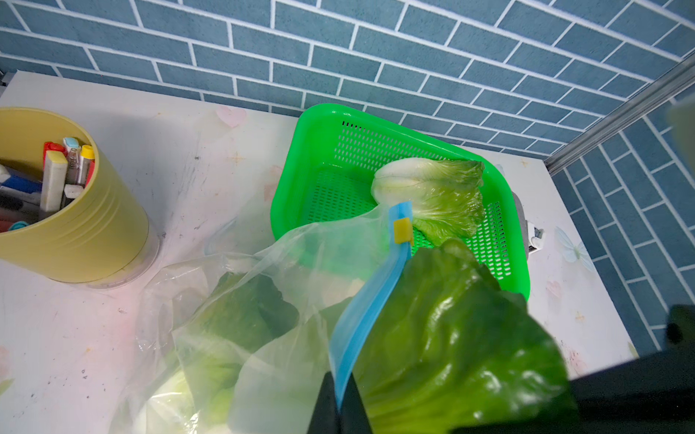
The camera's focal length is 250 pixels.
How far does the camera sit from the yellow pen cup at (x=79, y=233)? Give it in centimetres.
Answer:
It's 20.1 cm away.
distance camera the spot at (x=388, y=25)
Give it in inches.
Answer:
15.8 in.
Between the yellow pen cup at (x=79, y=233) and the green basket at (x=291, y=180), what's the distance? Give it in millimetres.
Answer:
I get 204 mm.
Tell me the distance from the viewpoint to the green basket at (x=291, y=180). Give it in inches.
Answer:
It's 12.7 in away.
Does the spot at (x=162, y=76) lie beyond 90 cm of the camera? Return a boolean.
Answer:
false
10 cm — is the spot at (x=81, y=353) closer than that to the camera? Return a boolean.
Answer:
false
